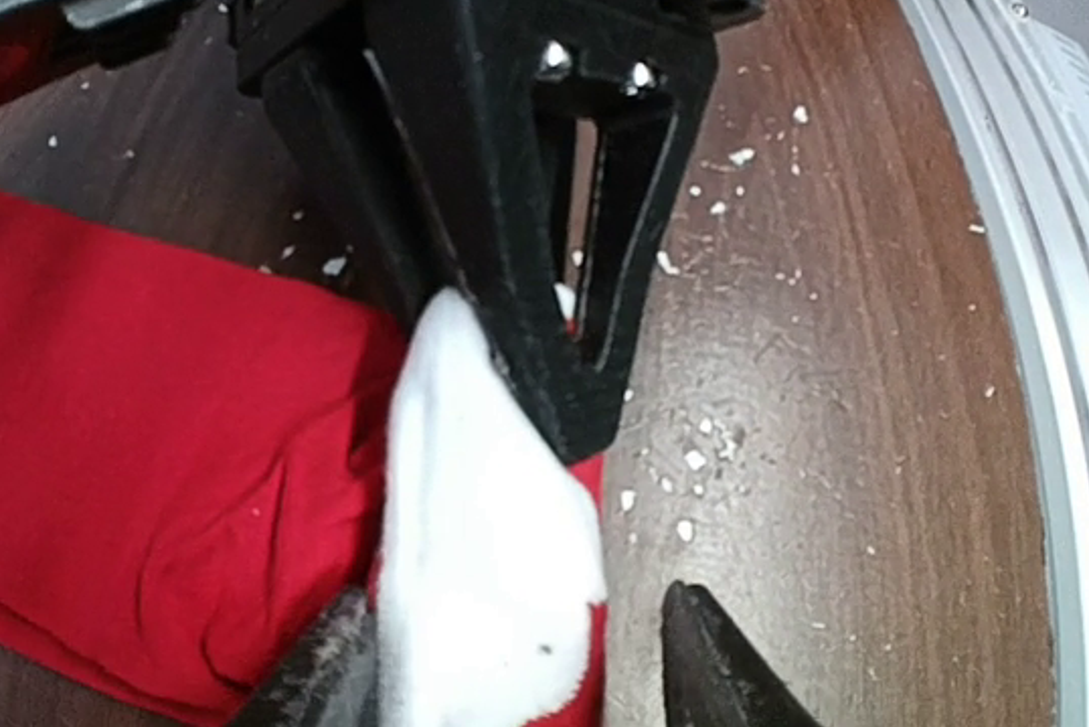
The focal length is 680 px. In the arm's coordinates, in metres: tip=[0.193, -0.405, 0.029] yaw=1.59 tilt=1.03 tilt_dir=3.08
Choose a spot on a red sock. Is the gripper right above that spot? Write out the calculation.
Red sock: at (118, 450)
Spot straight below the gripper: (522, 616)
Offset right in the image ~ -0.074 m
Offset up in the image ~ 0.023 m
Image right, in the arm's axes = (cos(yaw), sin(yaw)) = (cos(1.59), sin(1.59)) = (-0.019, 1.000)
Image up, in the arm's axes = (-sin(yaw), cos(yaw)) = (-1.000, -0.019)
Move = offset right * image right + offset up * image up = -0.074 * (-0.019, 1.000) + 0.023 * (-1.000, -0.019) = (-0.022, -0.074) m
New position = tip + move = (0.193, -0.405) + (-0.022, -0.074) = (0.171, -0.479) m
Distance to move = sqrt((-0.022)**2 + (-0.074)**2) = 0.077 m
Lined up (within 0.02 m)? 0.077 >= 0.02, so no
